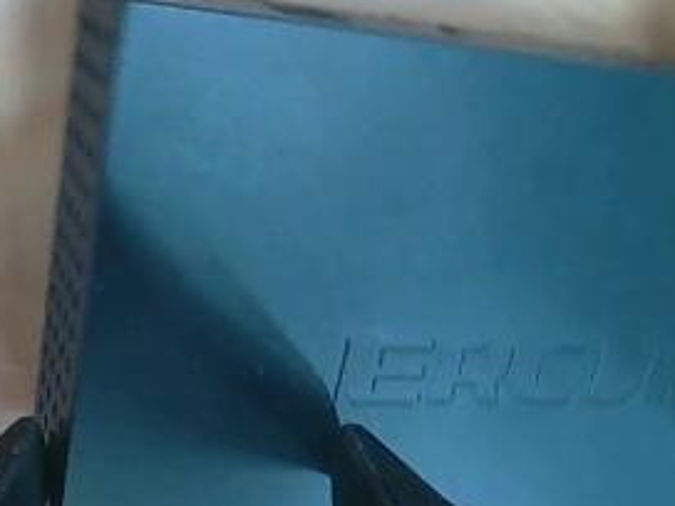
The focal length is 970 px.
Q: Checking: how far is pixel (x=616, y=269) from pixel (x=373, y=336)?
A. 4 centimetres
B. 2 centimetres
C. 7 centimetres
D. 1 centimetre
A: A
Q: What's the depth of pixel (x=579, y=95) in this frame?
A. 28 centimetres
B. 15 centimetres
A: B
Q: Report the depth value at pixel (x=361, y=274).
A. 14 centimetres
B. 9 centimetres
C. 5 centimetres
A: A
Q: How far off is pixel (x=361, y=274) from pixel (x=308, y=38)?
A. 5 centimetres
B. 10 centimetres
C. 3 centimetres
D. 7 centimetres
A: C
